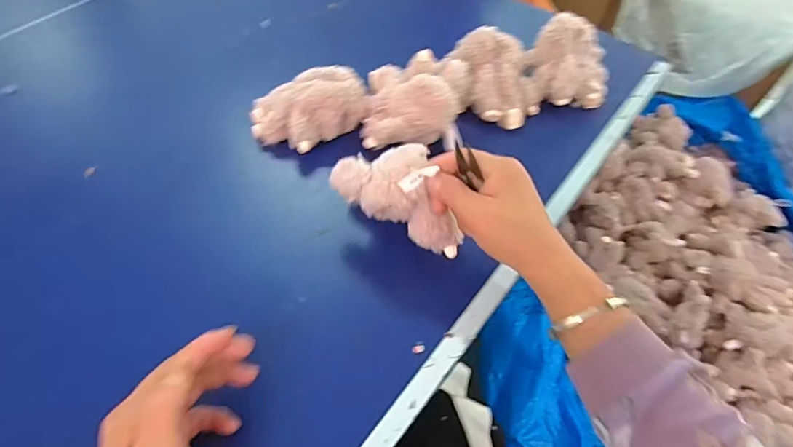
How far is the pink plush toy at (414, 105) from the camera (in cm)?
54.7
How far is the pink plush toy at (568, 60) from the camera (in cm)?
60.9
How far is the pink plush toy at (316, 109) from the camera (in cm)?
54.3
